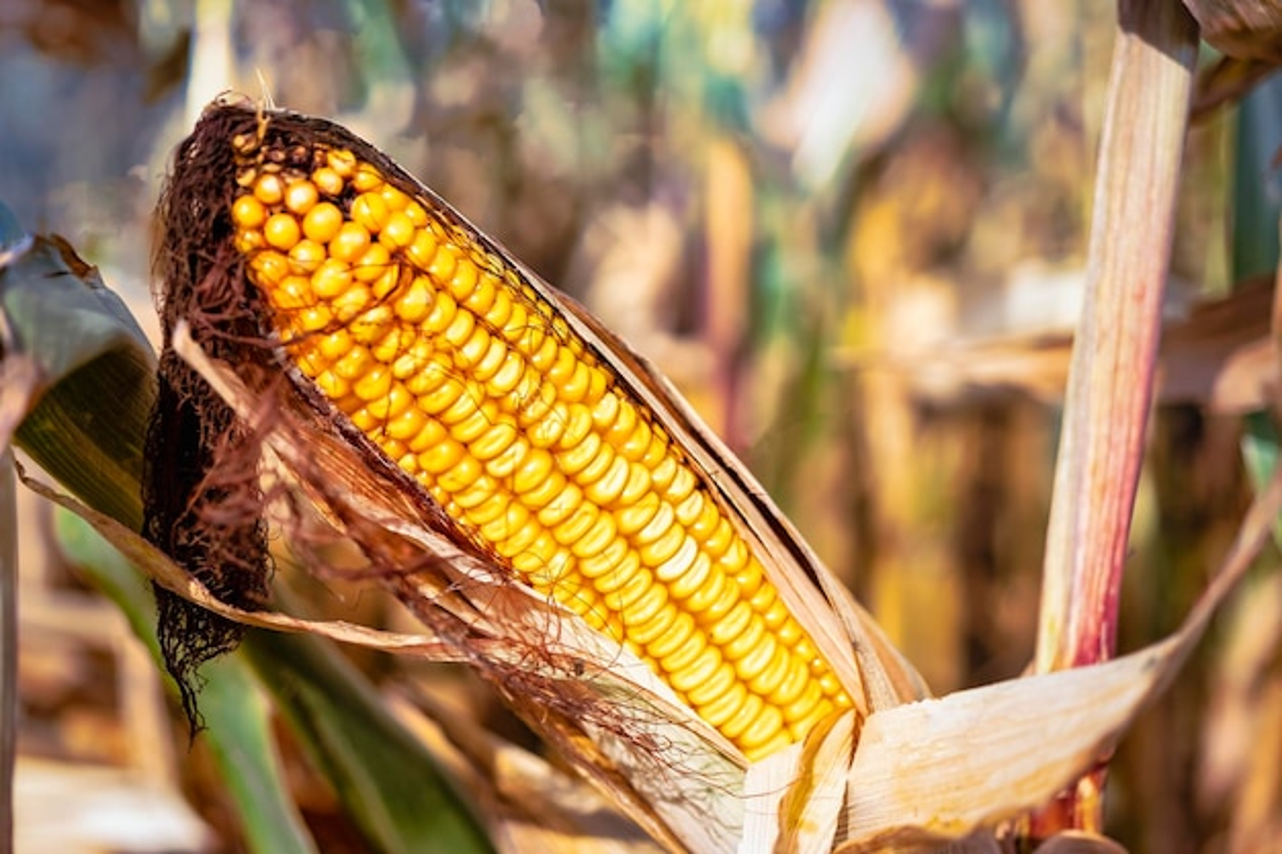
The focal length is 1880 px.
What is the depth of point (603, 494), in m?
0.40
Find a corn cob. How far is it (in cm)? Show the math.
Position in the image: (521, 437)
Endpoints: (238, 142), (809, 726)
Span in pixels = sqrt((809 - 238)^2 + (726 - 142)^2) = 817 px
Actual span: about 17.0 cm
Depth = focal length * actual span / span in pixels = 1880 * 17.0 / 817 = 39.1 cm
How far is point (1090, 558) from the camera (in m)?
0.42
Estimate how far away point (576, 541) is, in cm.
39.9
